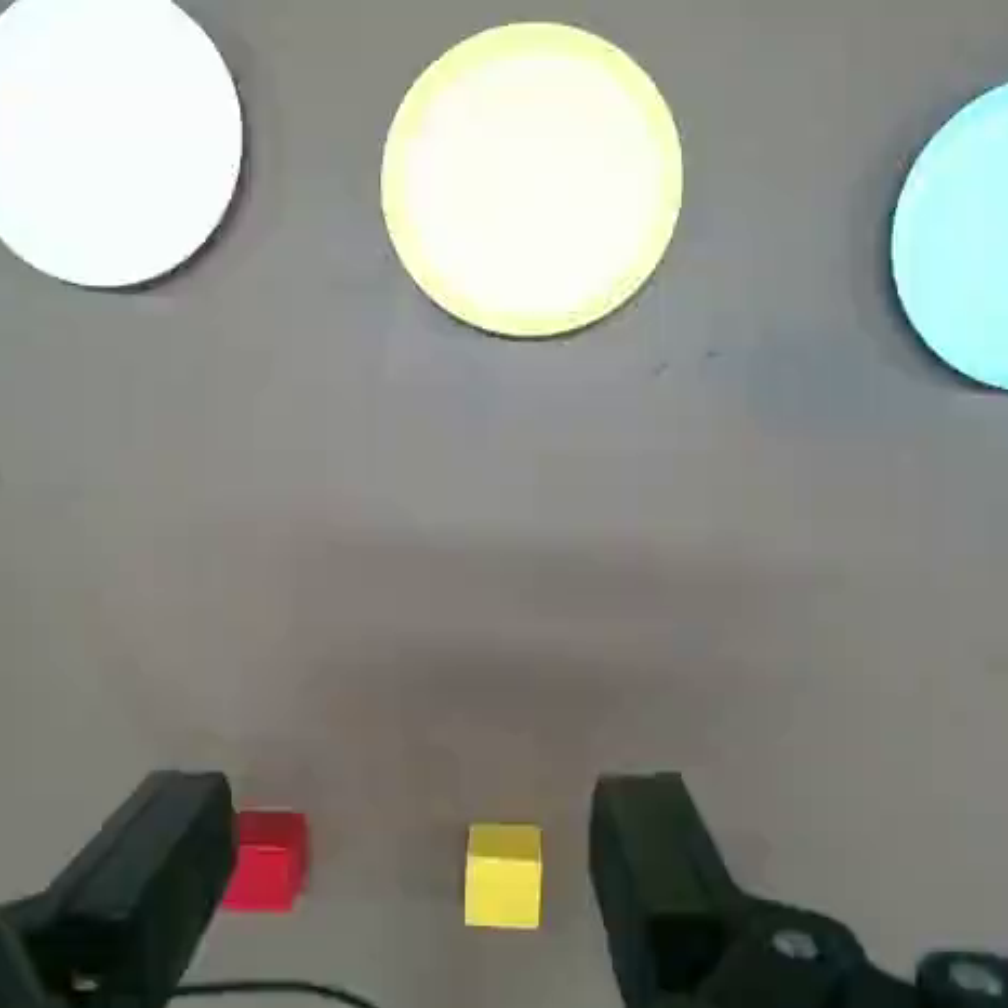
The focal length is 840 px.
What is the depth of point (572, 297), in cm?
53.0
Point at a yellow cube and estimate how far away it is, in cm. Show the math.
Pixel: (502, 874)
Endpoints: (502, 823), (502, 929)
Apparent span = 929 - 823 = 106 px
Physical span ≈ 6.7 cm
Depth = focal length · physical span / apparent span = 840 · 6.7 / 106 = 53.1 cm
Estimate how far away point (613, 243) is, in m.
0.524
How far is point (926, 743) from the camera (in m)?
0.568
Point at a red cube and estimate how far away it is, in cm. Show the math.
Pixel: (273, 861)
Endpoints: (266, 810), (266, 911)
Apparent span = 911 - 810 = 101 px
Physical span ≈ 6.7 cm
Depth = focal length · physical span / apparent span = 840 · 6.7 / 101 = 55.7 cm
